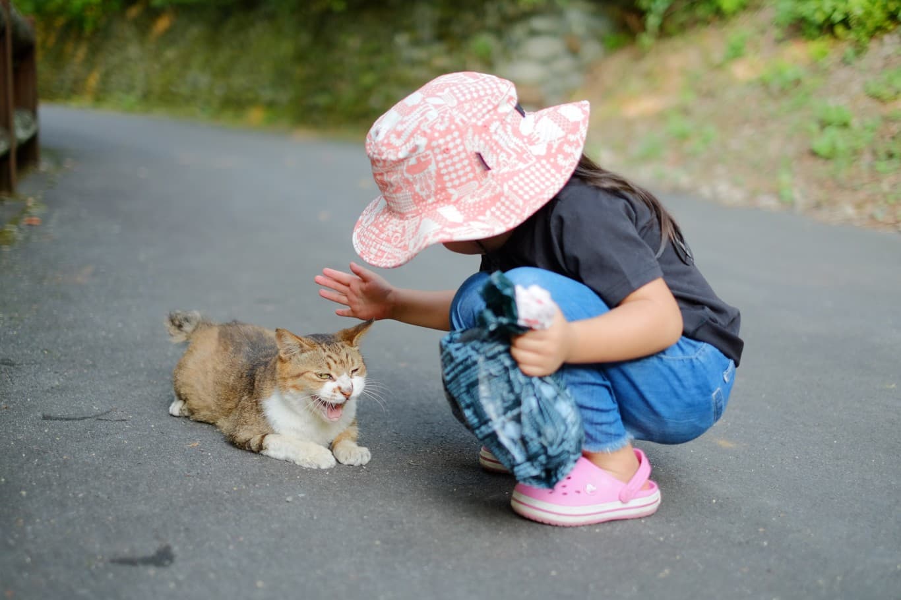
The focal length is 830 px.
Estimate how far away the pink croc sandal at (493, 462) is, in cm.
270.5
